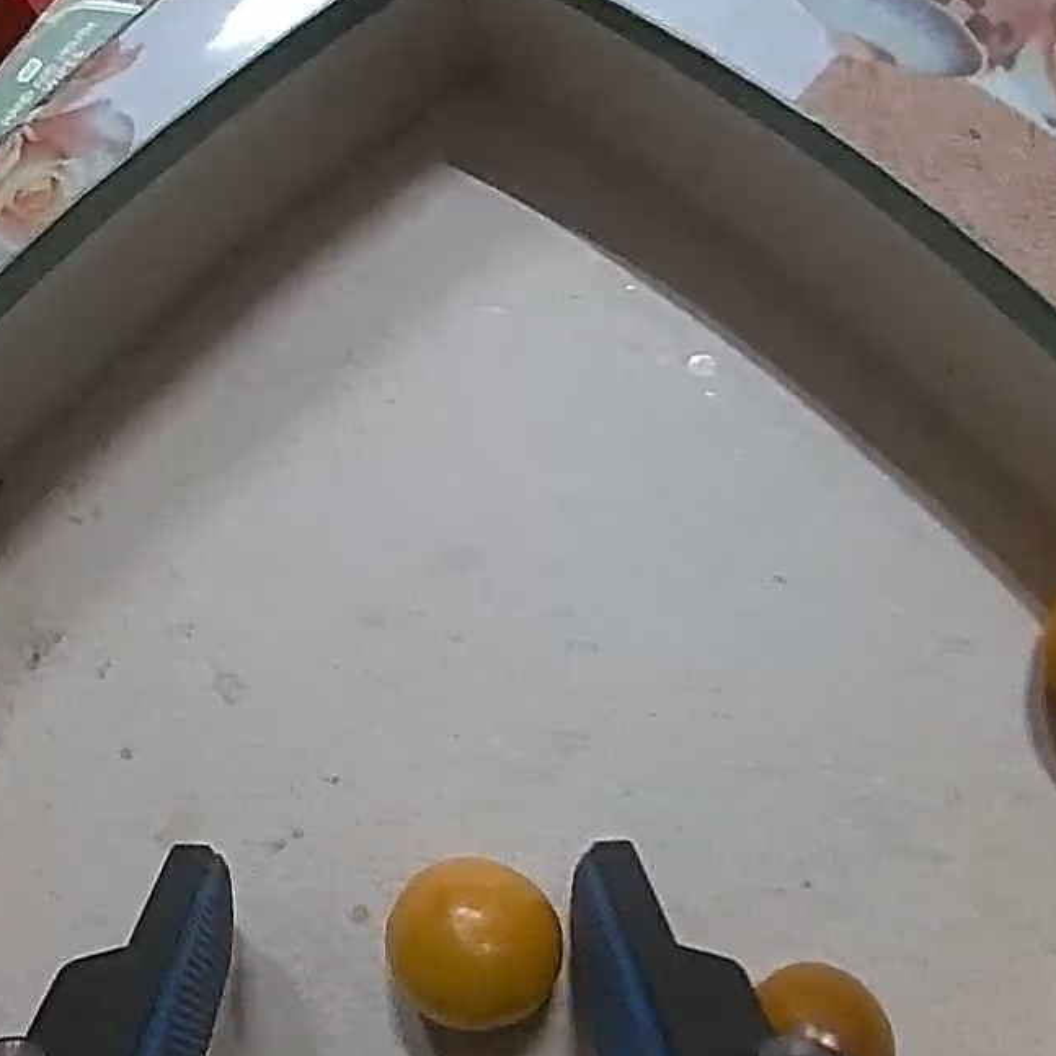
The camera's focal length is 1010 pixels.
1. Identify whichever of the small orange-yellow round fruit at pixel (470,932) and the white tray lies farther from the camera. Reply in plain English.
Farther: the white tray
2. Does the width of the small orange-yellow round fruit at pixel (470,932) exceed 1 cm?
yes
